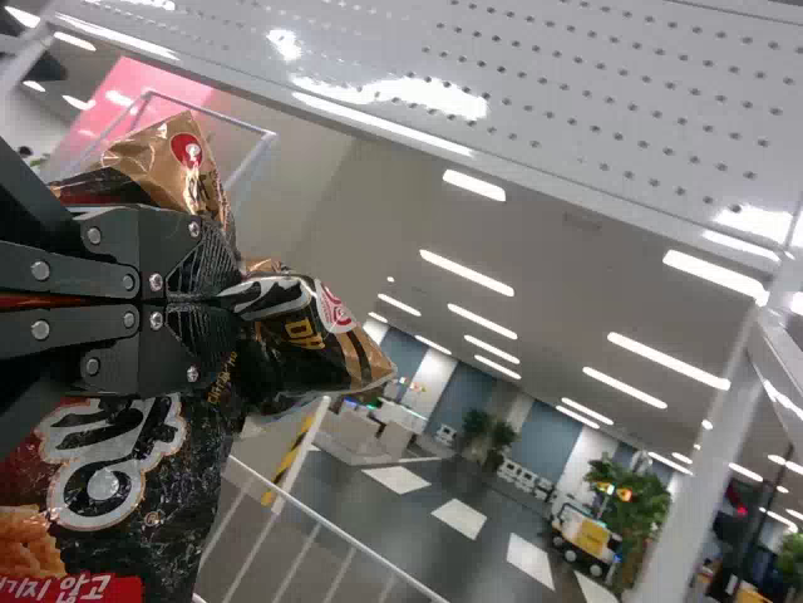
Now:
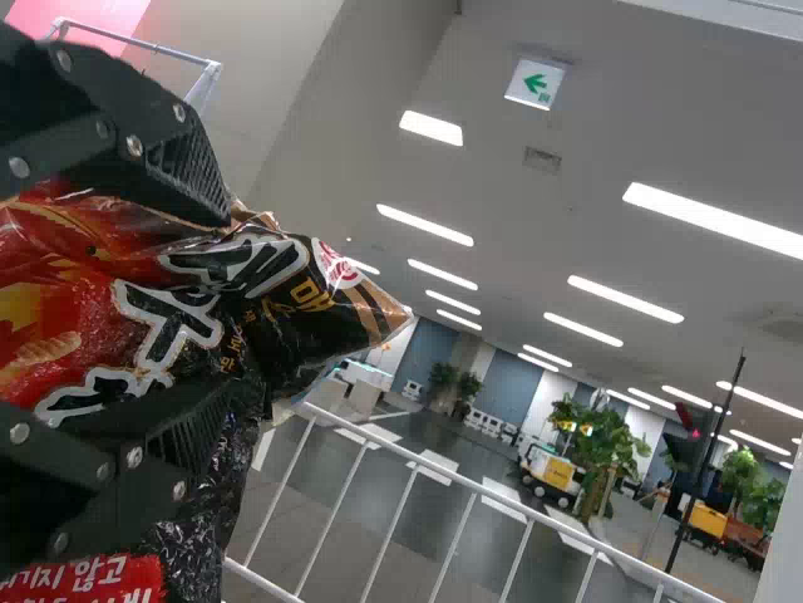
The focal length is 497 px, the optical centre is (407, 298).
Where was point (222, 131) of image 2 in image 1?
[273, 190]
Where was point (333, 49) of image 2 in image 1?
hidden
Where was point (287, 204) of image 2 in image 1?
[327, 258]
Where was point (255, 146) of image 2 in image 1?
[301, 206]
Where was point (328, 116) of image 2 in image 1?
[370, 179]
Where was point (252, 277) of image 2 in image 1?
moved
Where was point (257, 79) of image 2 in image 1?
[308, 145]
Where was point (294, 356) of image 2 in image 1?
moved
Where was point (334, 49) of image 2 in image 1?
hidden
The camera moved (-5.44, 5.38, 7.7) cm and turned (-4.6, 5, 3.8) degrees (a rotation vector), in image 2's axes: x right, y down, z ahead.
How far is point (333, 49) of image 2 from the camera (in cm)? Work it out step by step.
Match in image 1: hidden, so can't triangulate
Depth ≈ 152.9 cm
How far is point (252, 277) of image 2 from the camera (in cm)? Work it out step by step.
Match in image 1: it moved, so can't triangulate
Depth ≈ 19.1 cm
